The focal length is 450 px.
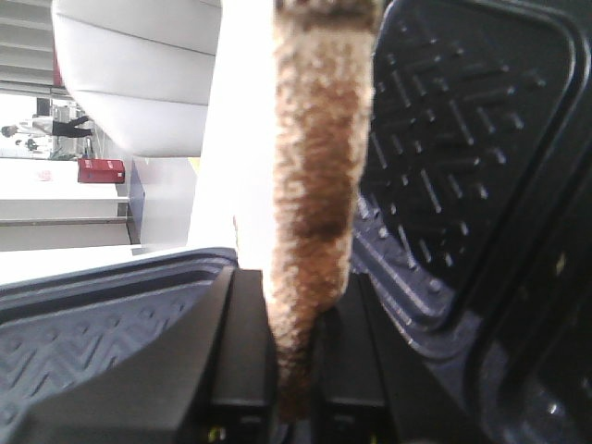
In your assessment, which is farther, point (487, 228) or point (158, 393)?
point (487, 228)

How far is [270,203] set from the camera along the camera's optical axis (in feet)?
0.256

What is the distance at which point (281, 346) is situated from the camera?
0.310 ft

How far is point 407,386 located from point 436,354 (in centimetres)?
9.0

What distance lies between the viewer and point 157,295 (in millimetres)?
213

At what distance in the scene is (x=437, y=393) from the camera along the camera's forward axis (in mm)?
75

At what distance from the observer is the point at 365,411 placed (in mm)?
73

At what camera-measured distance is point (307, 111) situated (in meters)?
0.068

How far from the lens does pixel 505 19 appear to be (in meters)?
0.137

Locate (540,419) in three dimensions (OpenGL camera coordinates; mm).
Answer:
(68, -60, -127)

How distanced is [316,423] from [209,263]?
0.159m

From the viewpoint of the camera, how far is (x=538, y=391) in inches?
5.02

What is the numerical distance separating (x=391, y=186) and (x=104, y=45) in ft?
3.253

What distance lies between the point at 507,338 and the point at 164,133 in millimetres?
997

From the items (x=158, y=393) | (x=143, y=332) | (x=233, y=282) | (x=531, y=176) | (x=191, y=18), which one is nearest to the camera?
(x=158, y=393)

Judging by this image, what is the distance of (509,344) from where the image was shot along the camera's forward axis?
13.3cm

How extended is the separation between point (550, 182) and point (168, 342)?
10.4 cm

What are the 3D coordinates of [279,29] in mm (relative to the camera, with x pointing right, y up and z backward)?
(-2, 24, -62)

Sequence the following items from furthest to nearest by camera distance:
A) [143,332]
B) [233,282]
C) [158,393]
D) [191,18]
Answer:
[191,18]
[143,332]
[233,282]
[158,393]

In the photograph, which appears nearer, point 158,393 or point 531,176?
point 158,393

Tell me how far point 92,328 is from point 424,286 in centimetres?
13.9

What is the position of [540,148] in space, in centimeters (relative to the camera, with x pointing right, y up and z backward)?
(6.7, 1.5, -12.5)
